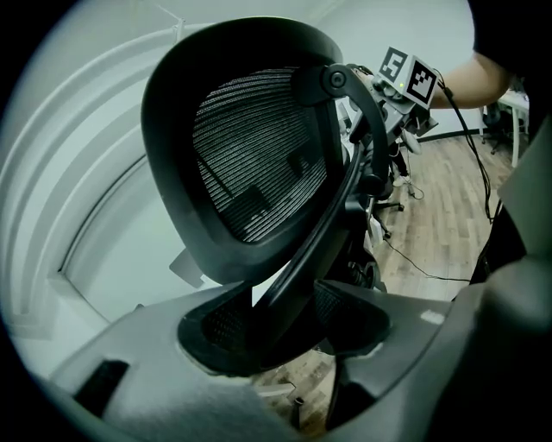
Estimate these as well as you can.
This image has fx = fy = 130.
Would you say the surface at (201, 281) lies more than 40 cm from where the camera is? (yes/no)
yes
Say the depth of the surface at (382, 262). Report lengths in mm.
846 mm
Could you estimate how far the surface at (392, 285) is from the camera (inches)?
27.1 in
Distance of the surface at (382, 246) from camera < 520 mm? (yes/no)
no
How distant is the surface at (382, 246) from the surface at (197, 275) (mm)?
1433 mm
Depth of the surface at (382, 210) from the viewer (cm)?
117.7 cm
